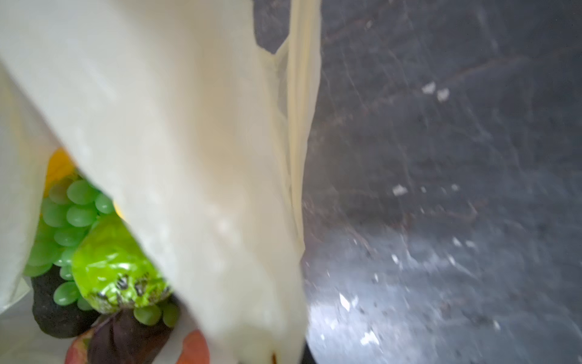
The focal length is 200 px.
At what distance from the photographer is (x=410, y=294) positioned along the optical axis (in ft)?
0.394

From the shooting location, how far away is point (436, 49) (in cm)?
10.9

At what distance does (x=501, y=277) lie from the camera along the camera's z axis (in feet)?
0.342

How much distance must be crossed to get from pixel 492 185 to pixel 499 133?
0.080 feet

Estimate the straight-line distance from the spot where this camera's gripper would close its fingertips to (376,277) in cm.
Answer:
7.0

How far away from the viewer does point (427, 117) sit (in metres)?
0.112

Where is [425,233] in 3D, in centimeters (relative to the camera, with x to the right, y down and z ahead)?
(8.3, 2.7, 11.6)

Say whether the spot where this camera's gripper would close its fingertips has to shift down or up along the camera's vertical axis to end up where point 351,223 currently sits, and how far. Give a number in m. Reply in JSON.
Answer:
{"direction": "up", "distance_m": 0.026}

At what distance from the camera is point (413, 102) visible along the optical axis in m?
0.114

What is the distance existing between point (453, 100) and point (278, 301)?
0.128 m

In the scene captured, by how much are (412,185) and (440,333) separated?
0.080 metres

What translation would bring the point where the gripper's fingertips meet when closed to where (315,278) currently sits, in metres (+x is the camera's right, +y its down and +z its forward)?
(0.027, 0.012, 0.047)

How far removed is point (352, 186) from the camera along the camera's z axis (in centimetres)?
12.9

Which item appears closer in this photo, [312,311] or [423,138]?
[423,138]

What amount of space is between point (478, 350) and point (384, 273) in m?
0.056

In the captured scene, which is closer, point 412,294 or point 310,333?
point 412,294

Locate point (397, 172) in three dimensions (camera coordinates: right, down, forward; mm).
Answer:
(70, -5, 119)

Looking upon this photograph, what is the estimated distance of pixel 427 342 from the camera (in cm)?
11.8

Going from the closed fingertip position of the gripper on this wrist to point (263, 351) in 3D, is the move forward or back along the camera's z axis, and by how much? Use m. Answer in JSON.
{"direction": "back", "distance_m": 0.033}

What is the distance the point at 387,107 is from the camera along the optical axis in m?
0.119

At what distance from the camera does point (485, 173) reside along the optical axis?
0.104 m

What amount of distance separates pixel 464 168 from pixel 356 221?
2.42 inches

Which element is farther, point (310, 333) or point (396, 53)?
point (310, 333)

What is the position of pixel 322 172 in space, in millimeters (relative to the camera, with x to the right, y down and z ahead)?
(29, -6, 135)
